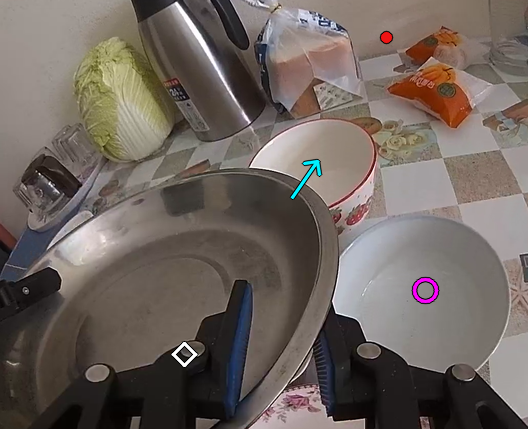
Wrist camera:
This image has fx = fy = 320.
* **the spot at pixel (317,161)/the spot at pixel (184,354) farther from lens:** The spot at pixel (317,161)
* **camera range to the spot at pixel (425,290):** 7.5 inches
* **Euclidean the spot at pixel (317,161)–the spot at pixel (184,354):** 10.2 inches
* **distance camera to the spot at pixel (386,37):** 16.5 inches
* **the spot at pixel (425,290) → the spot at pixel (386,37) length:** 16.3 inches
